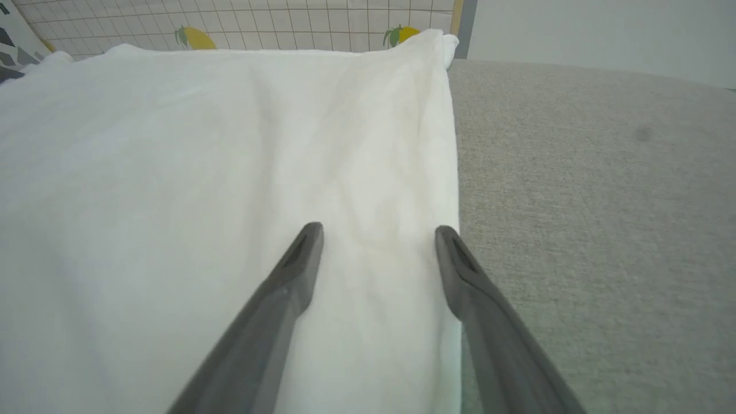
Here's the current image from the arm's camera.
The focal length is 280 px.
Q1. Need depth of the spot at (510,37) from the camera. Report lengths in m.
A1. Around 0.790 m.

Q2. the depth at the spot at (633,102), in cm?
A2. The depth is 19.6 cm.

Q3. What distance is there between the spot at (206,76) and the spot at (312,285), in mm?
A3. Close to 222 mm.

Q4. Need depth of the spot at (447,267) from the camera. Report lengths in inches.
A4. I'd say 3.5 in.

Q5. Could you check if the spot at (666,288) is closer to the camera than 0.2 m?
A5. yes

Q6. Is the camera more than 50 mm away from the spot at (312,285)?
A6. yes

